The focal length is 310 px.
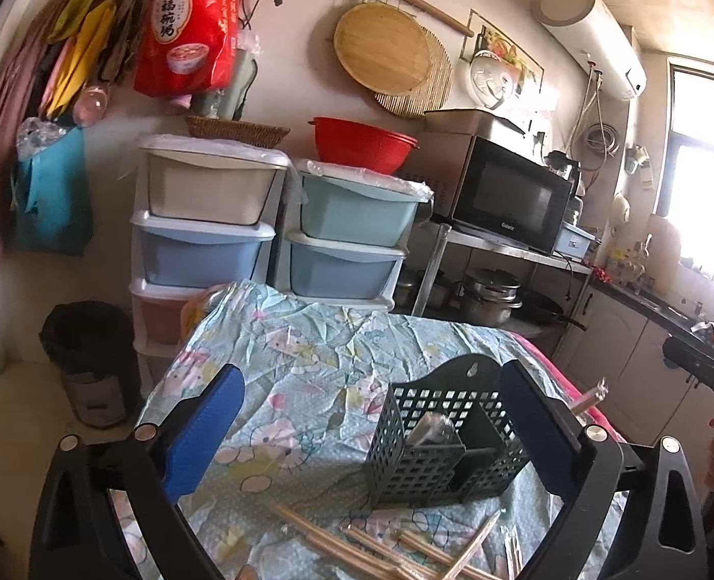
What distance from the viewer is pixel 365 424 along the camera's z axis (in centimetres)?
38.1

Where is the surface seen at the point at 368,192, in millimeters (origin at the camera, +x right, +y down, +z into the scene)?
(24, -219, 682)

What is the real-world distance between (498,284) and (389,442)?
97.9cm

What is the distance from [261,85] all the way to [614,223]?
2.083 meters

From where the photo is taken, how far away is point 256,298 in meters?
0.598

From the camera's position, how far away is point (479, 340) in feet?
2.309

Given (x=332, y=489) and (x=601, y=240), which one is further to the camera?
(x=601, y=240)

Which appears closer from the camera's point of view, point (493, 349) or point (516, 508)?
point (516, 508)

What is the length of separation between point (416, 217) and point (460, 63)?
772 mm

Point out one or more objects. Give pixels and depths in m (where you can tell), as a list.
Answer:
- metal spoon (431, 427)
- microwave (509, 204): 0.826 m
- cartoon-print tablecloth (316, 346): 0.530 m
- black bin (88, 361)
- dark green slotted basket (448, 448): 0.243 m

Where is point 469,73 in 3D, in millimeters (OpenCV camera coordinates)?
(463, -903, 1016)

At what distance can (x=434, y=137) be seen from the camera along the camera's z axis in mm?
916

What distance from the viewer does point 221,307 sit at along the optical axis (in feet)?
1.767

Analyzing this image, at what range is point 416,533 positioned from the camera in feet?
0.793

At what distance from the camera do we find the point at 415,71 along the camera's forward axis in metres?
0.895

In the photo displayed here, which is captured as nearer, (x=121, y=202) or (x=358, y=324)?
(x=358, y=324)

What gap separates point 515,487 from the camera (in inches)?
11.85

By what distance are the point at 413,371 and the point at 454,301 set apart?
75.2cm
